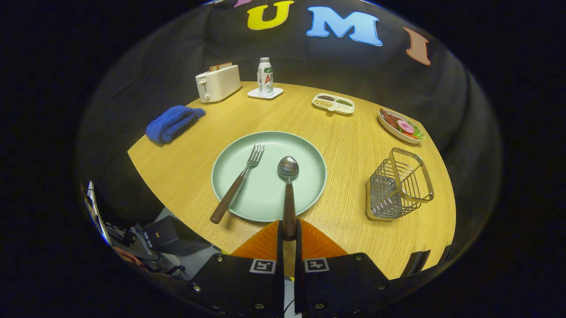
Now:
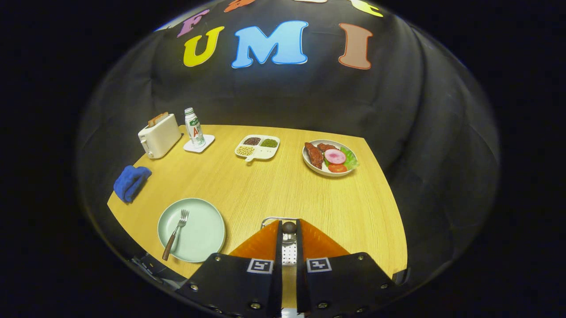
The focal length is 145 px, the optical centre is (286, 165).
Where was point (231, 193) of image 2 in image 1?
[318, 136]
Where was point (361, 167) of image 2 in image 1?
[424, 142]
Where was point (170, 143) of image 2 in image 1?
[230, 90]
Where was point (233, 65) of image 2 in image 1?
[308, 33]
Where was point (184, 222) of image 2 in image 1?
[255, 162]
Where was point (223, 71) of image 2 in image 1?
[296, 37]
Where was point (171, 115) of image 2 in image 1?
[235, 66]
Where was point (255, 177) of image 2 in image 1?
[339, 126]
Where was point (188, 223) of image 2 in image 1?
[262, 163]
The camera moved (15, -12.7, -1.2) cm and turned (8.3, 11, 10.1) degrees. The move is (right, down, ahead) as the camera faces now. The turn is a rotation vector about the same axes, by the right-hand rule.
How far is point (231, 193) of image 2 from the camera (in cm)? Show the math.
In image 1: (318, 136)
Lens distortion: too large to triangulate
Estimated depth ≈ 37.1 cm
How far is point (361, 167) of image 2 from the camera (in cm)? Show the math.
In image 1: (424, 142)
Lens distortion: too large to triangulate
Estimated depth ≈ 47.2 cm
